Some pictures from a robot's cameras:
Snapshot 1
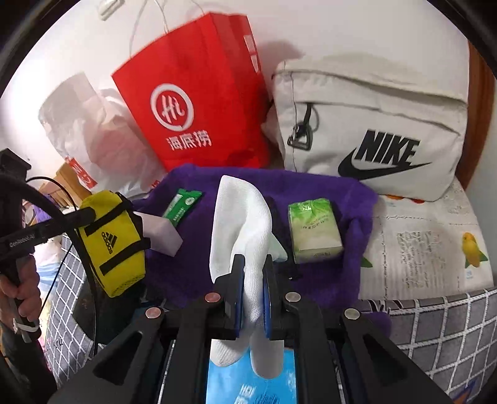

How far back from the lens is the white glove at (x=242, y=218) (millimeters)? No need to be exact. I'd say 125 mm.
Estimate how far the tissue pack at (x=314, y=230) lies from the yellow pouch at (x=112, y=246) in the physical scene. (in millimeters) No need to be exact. The distance is about 213 mm.
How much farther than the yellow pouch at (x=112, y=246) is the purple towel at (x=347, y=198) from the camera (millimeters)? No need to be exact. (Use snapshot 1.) 72 mm farther.
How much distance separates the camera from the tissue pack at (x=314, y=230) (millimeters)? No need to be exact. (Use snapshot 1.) Roughly 204 mm.
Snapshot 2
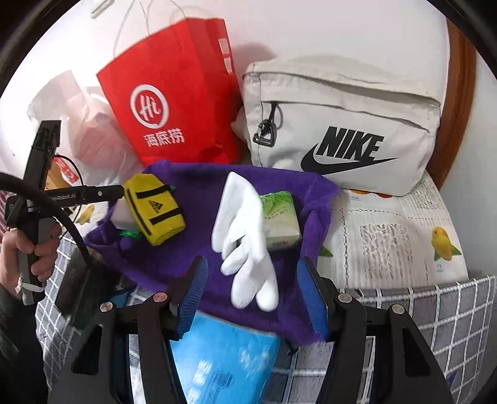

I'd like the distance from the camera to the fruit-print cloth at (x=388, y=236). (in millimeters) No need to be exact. Estimated at 212 mm.
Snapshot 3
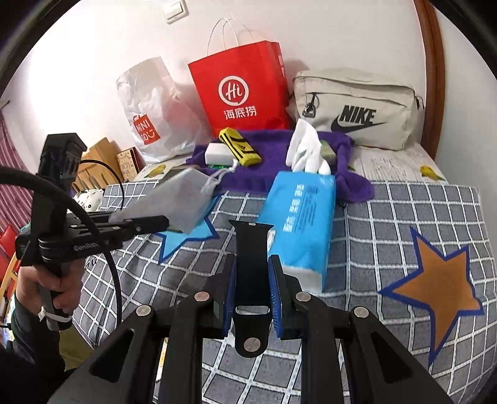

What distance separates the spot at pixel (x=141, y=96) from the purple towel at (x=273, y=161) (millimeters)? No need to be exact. About 415 mm apart.
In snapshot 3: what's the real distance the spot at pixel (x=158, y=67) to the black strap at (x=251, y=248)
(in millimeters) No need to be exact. approx 552 mm
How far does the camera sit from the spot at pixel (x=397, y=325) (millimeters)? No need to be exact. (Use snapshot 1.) 125 mm, roughly.
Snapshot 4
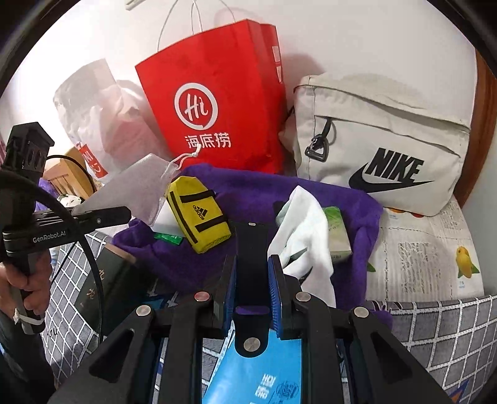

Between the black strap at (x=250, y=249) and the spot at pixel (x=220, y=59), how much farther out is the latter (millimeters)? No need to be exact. by 69 mm
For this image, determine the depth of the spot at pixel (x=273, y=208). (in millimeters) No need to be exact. Close to 297 mm.
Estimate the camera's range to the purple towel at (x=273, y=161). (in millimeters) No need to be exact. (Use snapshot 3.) Its depth is about 413 mm.
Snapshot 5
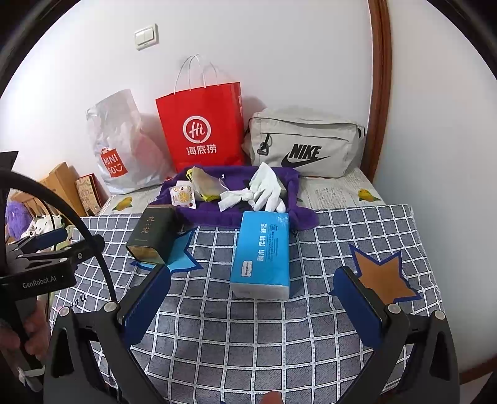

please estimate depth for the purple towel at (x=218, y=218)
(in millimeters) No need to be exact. Close to 407 mm.
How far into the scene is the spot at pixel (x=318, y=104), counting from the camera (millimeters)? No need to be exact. About 570 mm from the camera.
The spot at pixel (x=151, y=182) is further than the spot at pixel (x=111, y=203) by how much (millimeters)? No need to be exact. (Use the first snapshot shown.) It's 223 mm farther away.
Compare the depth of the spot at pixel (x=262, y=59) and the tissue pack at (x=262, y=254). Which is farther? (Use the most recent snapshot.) the spot at pixel (x=262, y=59)
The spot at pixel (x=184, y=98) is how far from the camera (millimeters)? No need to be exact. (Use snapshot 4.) The depth is 255 mm.
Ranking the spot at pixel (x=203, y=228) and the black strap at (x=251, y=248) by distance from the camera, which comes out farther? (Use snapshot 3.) The spot at pixel (x=203, y=228) is further away.
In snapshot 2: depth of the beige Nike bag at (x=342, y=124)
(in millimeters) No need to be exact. It's 210 mm away.
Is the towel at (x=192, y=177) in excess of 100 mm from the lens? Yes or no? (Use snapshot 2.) Yes.
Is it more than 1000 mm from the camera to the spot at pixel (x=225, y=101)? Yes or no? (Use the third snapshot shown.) No.
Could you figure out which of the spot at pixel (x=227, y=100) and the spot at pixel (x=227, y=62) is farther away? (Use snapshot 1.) My answer is the spot at pixel (x=227, y=100).
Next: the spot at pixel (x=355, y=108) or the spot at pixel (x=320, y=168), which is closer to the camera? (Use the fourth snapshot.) Looks like the spot at pixel (x=355, y=108).
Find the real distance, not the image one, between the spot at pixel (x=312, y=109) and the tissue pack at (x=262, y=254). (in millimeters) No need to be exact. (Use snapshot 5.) 485 mm
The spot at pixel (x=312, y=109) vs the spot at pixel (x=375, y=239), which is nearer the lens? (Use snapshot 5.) It looks like the spot at pixel (x=375, y=239) is nearer.
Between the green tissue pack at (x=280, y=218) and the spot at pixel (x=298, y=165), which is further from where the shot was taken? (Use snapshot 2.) The more distant is the spot at pixel (x=298, y=165).
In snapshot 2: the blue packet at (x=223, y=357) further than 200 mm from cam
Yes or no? No.
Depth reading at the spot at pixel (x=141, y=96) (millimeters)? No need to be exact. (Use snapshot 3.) Estimated at 398 mm.
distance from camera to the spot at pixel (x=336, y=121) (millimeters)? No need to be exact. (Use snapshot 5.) Looks like 481 mm.
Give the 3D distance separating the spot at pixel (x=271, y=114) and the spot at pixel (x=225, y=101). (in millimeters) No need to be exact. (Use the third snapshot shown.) About 131 mm.
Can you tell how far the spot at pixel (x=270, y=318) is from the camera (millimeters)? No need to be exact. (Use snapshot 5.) It's roughly 266 mm from the lens.
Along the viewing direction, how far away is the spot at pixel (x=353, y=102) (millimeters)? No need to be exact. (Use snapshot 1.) Approximately 183 mm.
